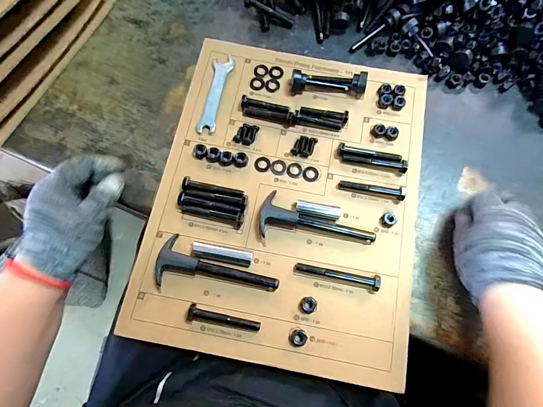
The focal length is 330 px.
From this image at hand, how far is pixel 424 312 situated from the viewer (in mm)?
354

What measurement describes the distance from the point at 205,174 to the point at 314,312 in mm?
202

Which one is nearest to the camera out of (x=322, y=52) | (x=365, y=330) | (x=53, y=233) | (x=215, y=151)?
(x=53, y=233)

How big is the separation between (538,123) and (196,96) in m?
0.447

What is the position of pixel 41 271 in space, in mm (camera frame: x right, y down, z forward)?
(-212, 63, 310)

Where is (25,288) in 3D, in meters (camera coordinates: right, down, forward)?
(-0.224, 0.078, 0.307)

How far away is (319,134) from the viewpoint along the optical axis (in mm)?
417

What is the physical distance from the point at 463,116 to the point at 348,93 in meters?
0.155

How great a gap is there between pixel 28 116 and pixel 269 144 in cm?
30.7

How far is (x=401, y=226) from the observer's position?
376 millimetres

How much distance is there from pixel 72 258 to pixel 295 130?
28.0cm

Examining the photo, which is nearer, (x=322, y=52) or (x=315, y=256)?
(x=315, y=256)

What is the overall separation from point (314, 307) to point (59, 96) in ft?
1.347

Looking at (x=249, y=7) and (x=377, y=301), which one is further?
(x=249, y=7)

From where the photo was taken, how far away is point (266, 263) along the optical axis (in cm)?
36.7

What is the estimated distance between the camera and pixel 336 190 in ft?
1.293

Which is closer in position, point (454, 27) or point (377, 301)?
point (377, 301)

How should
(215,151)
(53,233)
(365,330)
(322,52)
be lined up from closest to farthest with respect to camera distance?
(53,233) < (365,330) < (215,151) < (322,52)

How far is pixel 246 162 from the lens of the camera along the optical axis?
400mm

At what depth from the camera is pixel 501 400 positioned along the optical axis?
272mm

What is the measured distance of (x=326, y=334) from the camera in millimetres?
346

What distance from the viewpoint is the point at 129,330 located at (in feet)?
1.126

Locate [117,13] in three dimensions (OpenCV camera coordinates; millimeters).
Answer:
(-214, -264, 471)
